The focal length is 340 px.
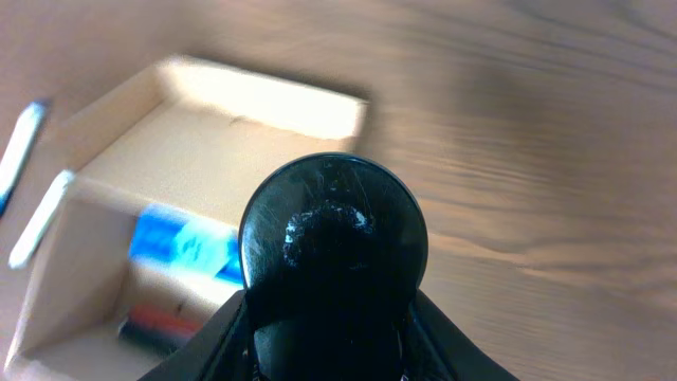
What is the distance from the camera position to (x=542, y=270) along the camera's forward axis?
0.31 meters

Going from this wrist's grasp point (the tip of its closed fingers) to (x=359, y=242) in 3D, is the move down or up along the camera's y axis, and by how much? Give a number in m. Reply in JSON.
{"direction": "up", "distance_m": 0.023}

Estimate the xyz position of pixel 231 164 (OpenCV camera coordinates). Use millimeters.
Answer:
(-86, -20, 283)

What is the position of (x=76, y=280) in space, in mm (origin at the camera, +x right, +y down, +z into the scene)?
(-216, 77, 284)

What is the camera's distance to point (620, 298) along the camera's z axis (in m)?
0.30

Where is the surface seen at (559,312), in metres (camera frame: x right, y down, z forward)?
(0.201, 0.111, 0.305)

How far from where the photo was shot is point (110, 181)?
0.847ft

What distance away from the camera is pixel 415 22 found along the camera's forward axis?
1.114ft

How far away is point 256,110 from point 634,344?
15.68 inches

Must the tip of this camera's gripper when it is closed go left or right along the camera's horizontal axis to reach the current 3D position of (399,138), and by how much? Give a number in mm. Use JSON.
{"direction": "right", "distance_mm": 62}

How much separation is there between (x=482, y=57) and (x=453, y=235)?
174 mm

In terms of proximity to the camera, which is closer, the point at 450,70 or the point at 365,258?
the point at 365,258

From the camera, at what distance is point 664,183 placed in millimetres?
306

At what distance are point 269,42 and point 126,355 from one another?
32.0 cm

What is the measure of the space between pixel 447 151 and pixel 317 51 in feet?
0.54

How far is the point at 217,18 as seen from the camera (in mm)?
360

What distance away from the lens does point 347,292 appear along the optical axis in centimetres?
7.9

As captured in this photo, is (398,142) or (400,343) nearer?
(400,343)

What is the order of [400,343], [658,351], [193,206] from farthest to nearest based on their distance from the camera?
[658,351] > [193,206] > [400,343]

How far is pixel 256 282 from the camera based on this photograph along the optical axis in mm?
80

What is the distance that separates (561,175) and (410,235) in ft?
1.00

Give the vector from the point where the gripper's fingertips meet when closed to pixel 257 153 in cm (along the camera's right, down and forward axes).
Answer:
(-6.7, -6.5, 20.1)

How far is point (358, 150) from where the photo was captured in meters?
0.34

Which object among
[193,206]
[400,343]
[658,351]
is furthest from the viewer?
[658,351]

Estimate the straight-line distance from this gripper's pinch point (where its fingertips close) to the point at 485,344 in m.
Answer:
0.28

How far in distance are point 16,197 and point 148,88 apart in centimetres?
20.1

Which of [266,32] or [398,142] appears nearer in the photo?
[398,142]
